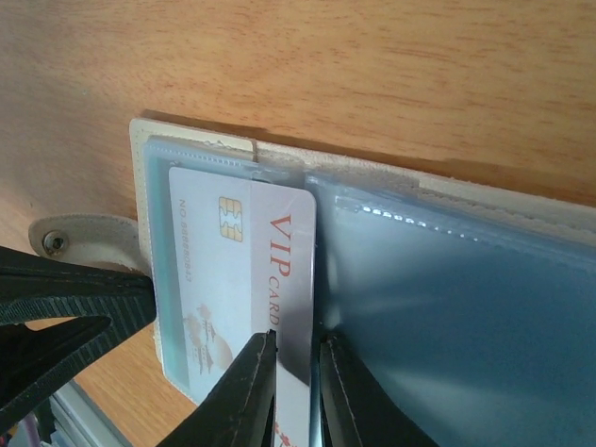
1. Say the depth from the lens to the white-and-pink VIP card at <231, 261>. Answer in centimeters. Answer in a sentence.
In this image, the depth of the white-and-pink VIP card at <231, 261> is roughly 10.3 cm.
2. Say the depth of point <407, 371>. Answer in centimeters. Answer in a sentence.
In this image, the depth of point <407, 371> is roughly 8.2 cm.
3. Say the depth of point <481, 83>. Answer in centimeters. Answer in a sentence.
In this image, the depth of point <481, 83> is roughly 6.3 cm.
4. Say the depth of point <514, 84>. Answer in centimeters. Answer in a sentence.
In this image, the depth of point <514, 84> is roughly 6.0 cm.
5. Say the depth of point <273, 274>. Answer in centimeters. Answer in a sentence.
In this image, the depth of point <273, 274> is roughly 9.4 cm.
